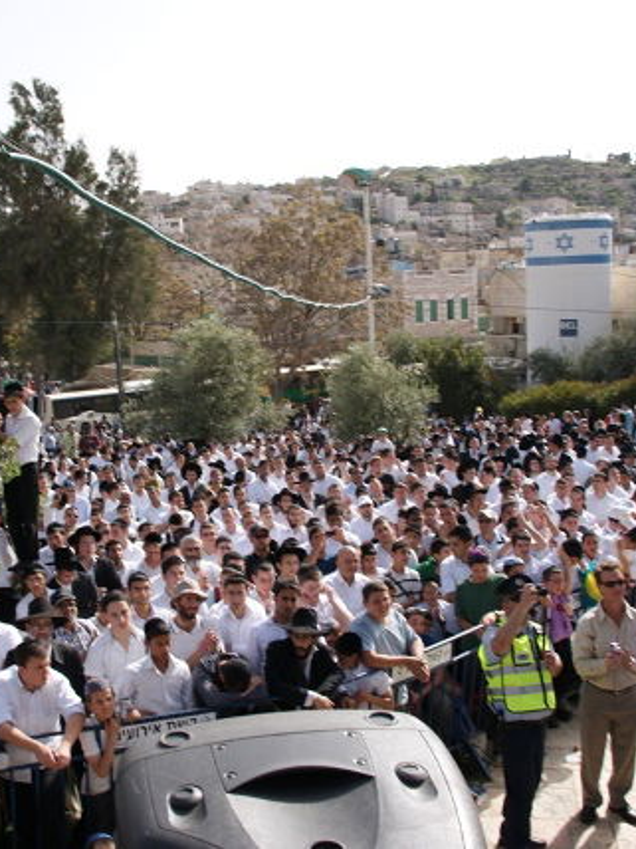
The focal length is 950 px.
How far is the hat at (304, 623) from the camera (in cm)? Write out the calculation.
Endpoints: (285, 626), (329, 628)
Real size ≈ 28.0 cm
Apparent size = sqrt((329 - 285)^2 + (628 - 626)^2) = 44 px
Depth = focal length * real size / apparent size = 950 * 28.0 / 44 = 604.5 cm
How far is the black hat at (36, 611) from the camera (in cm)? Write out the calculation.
Endpoints: (18, 617), (53, 617)
Real size ≈ 22.3 cm
Apparent size = 53 - 18 = 35 px
Depth = focal length * real size / apparent size = 950 * 22.3 / 35 = 605.3 cm
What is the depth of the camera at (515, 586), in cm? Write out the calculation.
Endpoints: (498, 584), (533, 584)
Real size ≈ 22.7 cm
Apparent size = 533 - 498 = 35 px
Depth = focal length * real size / apparent size = 950 * 22.7 / 35 = 616.1 cm
